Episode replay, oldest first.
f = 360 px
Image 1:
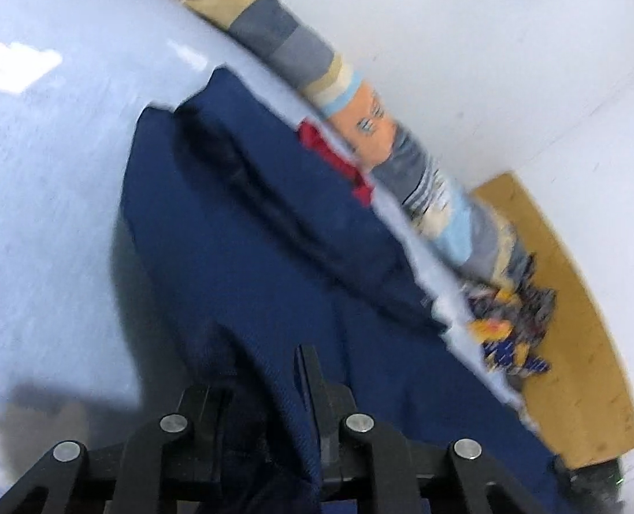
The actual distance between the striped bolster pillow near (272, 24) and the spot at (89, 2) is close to 404 millimeters.
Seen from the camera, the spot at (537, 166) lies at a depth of 1438 millimeters.
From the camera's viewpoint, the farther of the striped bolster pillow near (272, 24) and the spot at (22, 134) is the striped bolster pillow near (272, 24).
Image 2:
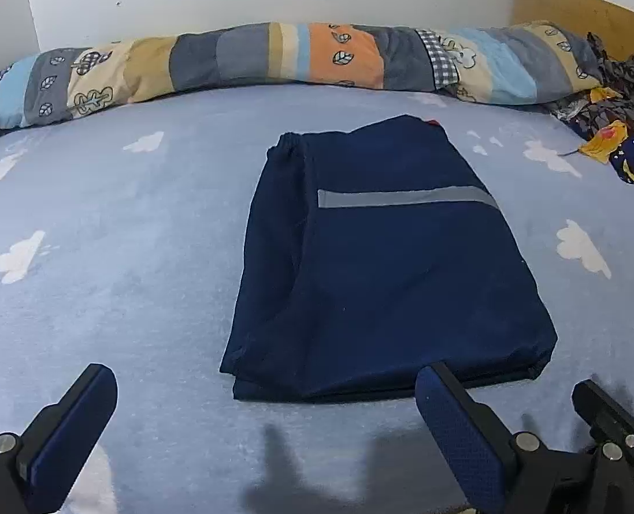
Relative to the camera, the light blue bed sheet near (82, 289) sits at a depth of 279 millimeters.
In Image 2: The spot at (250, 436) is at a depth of 202 millimeters.
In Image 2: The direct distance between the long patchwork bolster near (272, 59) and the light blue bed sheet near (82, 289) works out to 598 millimeters.
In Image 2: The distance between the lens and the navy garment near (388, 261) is 280 millimeters.
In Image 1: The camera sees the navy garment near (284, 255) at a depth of 339 millimeters.
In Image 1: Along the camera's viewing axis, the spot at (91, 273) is 180 millimeters out.
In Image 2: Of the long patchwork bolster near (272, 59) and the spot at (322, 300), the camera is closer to the spot at (322, 300).
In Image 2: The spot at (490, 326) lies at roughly 240 millimeters from the camera.
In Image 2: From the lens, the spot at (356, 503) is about 173 millimeters away.
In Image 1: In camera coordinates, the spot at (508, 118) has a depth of 1328 millimeters.
